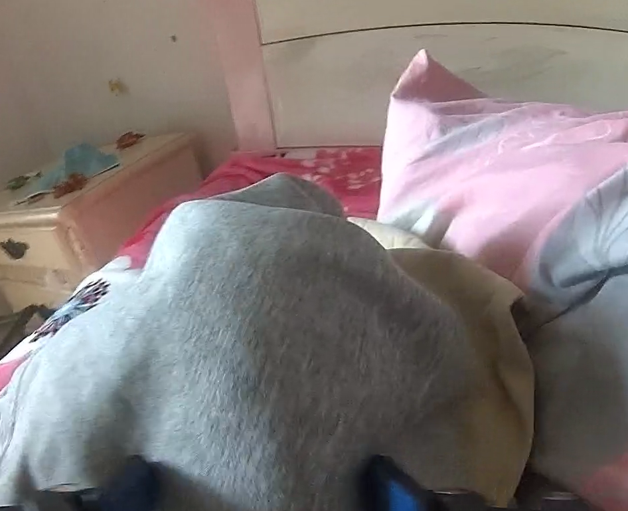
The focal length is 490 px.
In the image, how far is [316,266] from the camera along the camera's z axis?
136 millimetres

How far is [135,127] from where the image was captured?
1177mm

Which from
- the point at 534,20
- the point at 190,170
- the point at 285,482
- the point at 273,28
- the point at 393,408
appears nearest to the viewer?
the point at 285,482

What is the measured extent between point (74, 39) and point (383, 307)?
129.8cm

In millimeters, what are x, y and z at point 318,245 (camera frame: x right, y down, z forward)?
(1, -3, 139)

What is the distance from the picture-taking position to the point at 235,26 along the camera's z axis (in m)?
0.820

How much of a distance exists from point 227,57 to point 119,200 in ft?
1.153

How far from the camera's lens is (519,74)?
2.066ft

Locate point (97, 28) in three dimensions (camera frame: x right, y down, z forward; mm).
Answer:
(-510, -590, 1058)

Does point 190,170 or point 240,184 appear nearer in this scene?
point 240,184

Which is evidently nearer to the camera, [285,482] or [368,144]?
[285,482]

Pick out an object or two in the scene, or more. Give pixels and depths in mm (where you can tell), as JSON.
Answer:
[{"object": "grey garment", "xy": [263, 323], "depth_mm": 125}, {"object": "pink pillow", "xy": [462, 143]}]

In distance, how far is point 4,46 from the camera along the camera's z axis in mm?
1204

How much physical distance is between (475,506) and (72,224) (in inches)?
35.59

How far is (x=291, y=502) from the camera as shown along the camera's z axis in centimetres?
10.6

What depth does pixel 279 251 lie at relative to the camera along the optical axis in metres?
0.135

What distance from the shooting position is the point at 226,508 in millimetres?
105

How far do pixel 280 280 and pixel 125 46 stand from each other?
114.2cm
